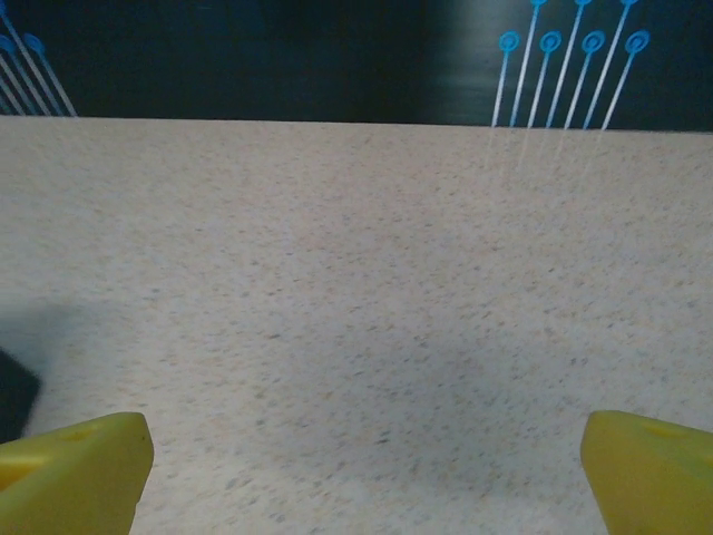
<question>what depth is the spot at pixel (208,225) at
Use cm.</question>
<answer>38.1 cm</answer>
<question>Work out how far the spot at pixel (555,460) is from the camera's viewpoint. Use cm.</question>
<answer>23.6 cm</answer>
<question>closer one? the spot at pixel (612,41) / the spot at pixel (9,139)</question>
<answer>The spot at pixel (612,41)</answer>
